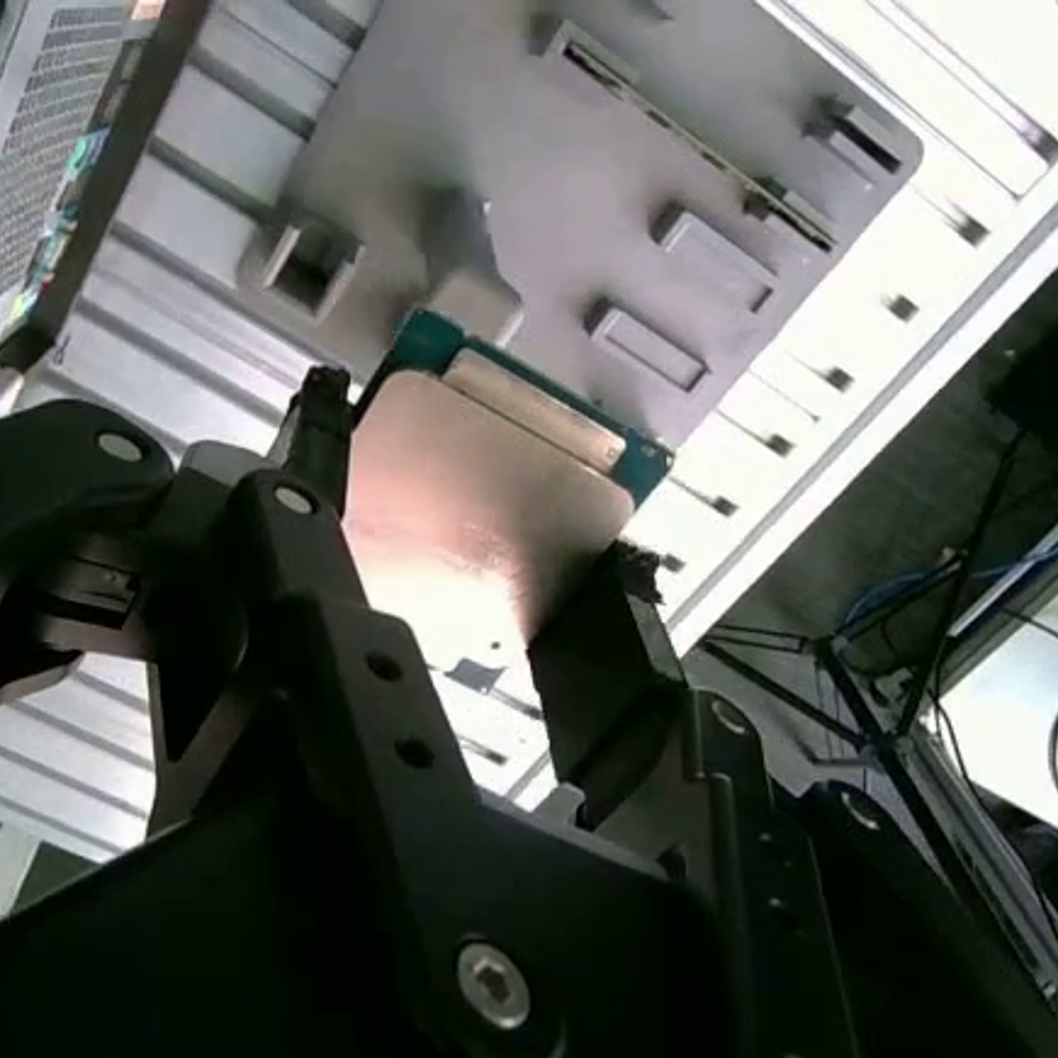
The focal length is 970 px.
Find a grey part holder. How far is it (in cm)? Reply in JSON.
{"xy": [682, 169], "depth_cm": 39.7}
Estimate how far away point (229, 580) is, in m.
0.104
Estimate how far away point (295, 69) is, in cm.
38.8
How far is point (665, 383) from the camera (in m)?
0.432
